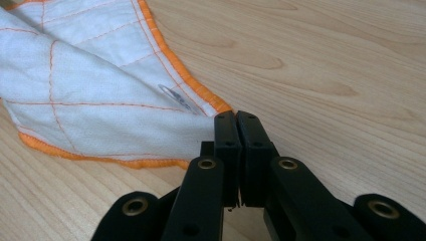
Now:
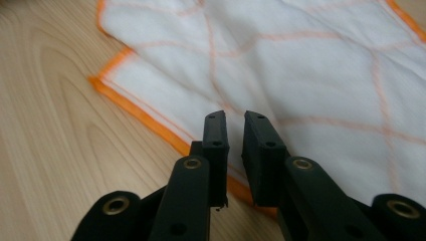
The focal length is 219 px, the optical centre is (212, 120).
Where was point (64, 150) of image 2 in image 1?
out of view
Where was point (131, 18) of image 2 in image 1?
out of view
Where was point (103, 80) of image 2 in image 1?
out of view
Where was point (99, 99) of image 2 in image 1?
out of view
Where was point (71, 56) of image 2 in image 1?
out of view
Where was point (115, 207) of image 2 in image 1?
on the gripper
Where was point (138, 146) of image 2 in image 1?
out of view
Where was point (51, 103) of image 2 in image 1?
out of view
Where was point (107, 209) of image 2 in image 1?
on the gripper
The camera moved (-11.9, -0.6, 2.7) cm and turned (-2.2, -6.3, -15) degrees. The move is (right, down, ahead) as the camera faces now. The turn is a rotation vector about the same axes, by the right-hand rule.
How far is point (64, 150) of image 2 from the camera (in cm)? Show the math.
Same point in image 1: out of view, so can't triangulate
Depth by eye ≈ 12.7 cm
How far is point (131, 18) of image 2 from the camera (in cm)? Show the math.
Same point in image 1: out of view, so can't triangulate
Depth by eye ≈ 17.6 cm
